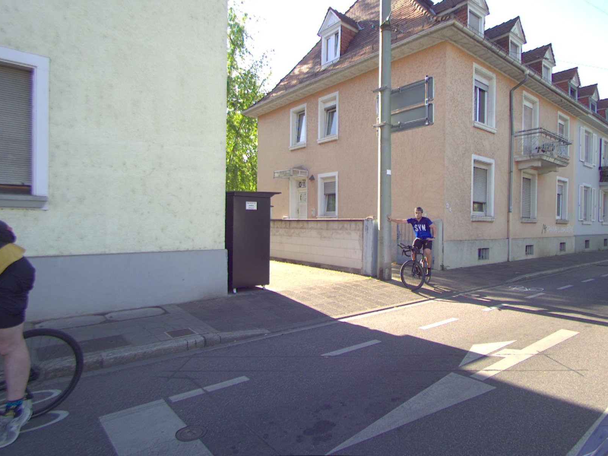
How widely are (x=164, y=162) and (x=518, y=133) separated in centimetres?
1422

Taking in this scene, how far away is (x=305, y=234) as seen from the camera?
12.1 m

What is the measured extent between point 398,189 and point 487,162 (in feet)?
12.3

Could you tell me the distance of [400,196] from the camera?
13.3m

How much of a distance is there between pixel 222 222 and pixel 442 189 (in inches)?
304

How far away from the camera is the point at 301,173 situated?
56.6ft

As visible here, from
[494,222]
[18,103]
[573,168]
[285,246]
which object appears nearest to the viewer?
[18,103]

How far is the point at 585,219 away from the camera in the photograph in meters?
20.6

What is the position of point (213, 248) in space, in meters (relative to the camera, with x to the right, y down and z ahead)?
(-1.69, 0.36, 7.12)

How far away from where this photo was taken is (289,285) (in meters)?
8.35

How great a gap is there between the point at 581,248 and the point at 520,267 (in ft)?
36.4

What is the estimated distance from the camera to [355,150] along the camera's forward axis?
15035mm

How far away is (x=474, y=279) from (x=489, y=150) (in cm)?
581

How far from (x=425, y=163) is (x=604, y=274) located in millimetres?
6582

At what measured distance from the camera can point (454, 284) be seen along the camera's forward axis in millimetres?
9426

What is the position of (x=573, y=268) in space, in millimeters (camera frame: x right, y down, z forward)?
(9696, 1401, 13224)

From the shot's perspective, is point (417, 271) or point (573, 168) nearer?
point (417, 271)

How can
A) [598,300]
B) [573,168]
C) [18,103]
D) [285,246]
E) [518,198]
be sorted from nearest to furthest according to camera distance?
[18,103] → [598,300] → [285,246] → [518,198] → [573,168]

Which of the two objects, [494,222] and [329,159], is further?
[329,159]

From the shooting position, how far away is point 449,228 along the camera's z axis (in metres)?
12.1

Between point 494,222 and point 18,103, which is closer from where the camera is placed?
point 18,103

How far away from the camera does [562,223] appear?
60.3ft

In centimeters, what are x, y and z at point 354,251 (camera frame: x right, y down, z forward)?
(139, 63, 1036)
